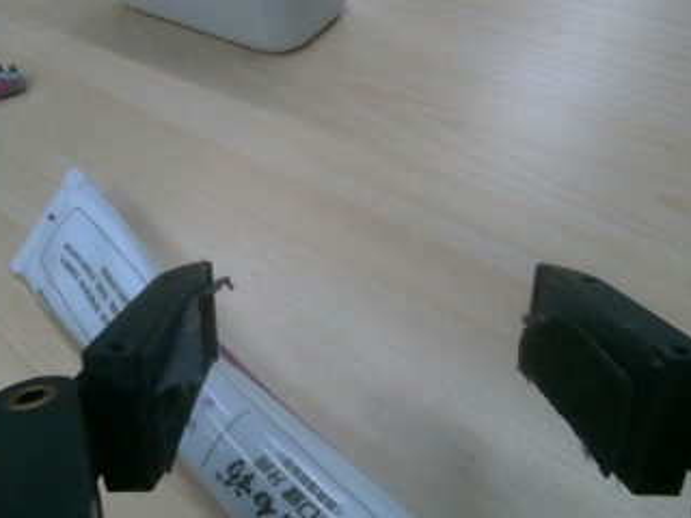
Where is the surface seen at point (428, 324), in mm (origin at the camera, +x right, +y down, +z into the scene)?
(29, 23, 163)

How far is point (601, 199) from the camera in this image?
191 mm

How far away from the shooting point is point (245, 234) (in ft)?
0.615

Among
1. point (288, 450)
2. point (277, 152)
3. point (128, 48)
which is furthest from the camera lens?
point (128, 48)

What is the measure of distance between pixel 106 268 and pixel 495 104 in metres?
0.183

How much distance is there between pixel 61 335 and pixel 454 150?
0.572ft

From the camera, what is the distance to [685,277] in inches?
6.70

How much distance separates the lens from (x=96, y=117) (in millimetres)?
232

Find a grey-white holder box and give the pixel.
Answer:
[242, 20]

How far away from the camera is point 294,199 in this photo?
196 millimetres

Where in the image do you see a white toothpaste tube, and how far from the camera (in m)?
(109,292), 0.144 m

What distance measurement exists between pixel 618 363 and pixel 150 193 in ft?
0.612

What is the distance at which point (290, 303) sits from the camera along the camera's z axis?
170mm

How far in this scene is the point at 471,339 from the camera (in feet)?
0.525

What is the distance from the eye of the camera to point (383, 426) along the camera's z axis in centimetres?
14.5

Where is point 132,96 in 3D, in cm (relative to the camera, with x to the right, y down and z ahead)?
(-11.1, -8.5, 24.0)

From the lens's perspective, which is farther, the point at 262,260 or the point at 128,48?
the point at 128,48

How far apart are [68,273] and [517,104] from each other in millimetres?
204

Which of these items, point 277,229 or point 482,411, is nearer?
point 482,411
